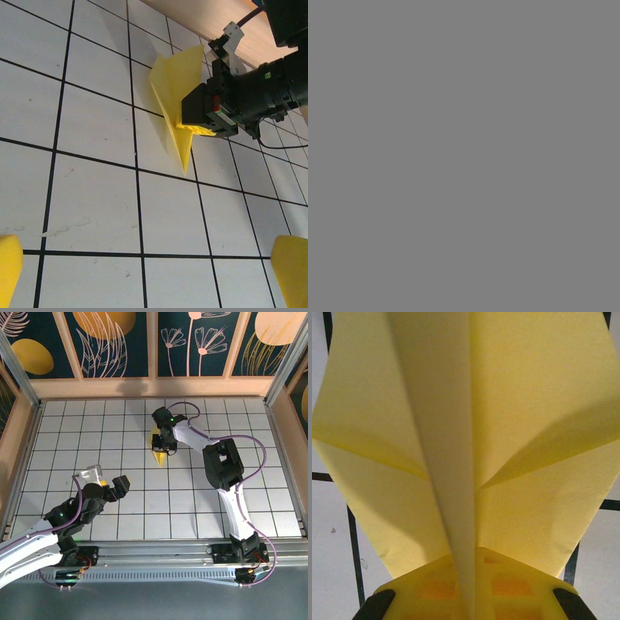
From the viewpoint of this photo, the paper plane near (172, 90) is 15.8 inches away.
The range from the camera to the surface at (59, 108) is 11.2 inches.
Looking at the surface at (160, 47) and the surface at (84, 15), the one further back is the surface at (160, 47).
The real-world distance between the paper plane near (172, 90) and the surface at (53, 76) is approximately 7.1 inches.
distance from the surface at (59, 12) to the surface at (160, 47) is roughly 7.5 inches
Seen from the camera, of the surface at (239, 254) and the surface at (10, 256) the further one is the surface at (239, 254).
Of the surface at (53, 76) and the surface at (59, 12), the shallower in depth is the surface at (53, 76).
